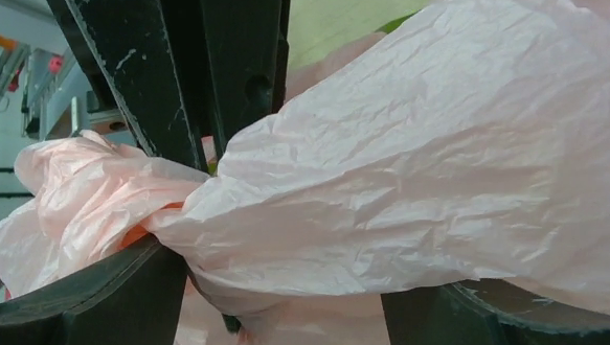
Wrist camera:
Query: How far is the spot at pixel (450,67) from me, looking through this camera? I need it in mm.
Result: Approx. 107 mm.
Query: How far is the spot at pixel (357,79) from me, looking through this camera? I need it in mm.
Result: Approx. 114 mm.
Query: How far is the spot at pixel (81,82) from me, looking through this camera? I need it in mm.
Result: Approx. 781 mm.
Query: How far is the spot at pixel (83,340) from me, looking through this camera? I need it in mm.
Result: Approx. 71 mm.
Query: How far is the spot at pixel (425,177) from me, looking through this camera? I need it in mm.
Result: Approx. 100 mm.
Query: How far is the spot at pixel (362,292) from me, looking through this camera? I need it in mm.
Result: Approx. 104 mm.
